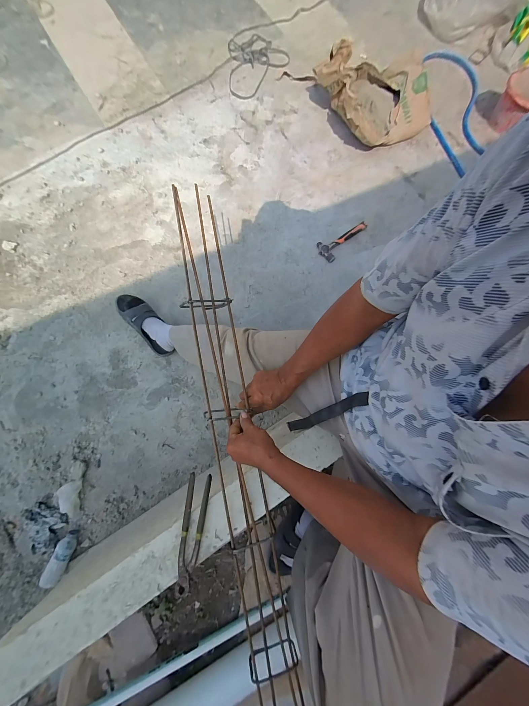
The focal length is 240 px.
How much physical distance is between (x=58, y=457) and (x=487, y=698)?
1456 mm

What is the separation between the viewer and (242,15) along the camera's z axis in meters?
1.393

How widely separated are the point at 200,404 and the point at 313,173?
49.31 inches

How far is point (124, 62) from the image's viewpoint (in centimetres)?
133.4

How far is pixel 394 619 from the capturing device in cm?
32.5

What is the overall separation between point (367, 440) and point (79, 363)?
3.674 ft

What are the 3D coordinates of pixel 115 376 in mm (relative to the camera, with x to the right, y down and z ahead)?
(-614, 98, 1003)

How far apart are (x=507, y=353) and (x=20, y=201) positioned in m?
1.790

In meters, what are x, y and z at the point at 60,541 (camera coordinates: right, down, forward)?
(-0.721, 0.663, 0.857)

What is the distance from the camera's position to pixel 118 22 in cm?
136.9

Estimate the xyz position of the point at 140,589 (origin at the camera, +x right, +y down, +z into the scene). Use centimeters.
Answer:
(-25.2, 48.1, 49.5)

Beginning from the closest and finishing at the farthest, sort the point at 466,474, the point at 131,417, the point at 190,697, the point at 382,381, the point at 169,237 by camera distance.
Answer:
the point at 466,474 < the point at 382,381 < the point at 190,697 < the point at 131,417 < the point at 169,237

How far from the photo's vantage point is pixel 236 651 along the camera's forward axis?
661 mm

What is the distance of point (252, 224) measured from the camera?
116.1cm

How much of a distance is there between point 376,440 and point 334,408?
0.103 meters

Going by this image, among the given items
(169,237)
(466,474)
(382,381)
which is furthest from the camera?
(169,237)

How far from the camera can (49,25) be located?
4.417ft

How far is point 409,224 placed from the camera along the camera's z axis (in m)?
1.181

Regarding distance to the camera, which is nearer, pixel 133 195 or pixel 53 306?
pixel 53 306

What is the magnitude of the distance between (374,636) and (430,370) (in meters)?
0.361

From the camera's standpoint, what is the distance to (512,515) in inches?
7.82

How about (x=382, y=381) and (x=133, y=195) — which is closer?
(x=382, y=381)

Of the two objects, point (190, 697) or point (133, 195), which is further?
point (133, 195)
